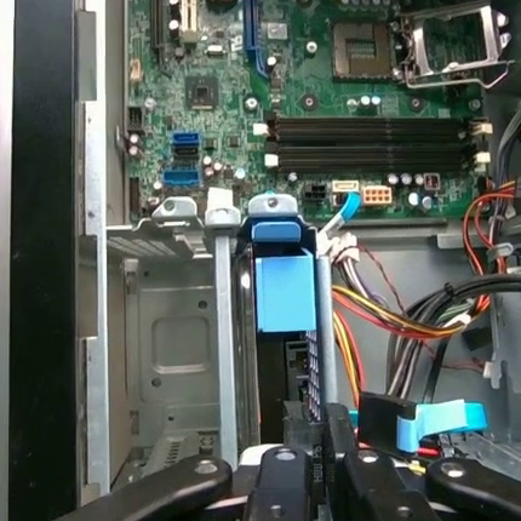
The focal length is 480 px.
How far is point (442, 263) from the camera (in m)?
0.333
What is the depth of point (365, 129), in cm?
32.0
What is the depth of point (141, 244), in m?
0.222
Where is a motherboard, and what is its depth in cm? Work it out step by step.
Pixel: (273, 81)
Edges: (129, 81), (474, 81)
Apparent size = 474 - 129 = 345 px
Real size ≈ 22.7 cm
Depth = focal length × real size / apparent size = 480 × 22.7 / 345 = 31.6 cm
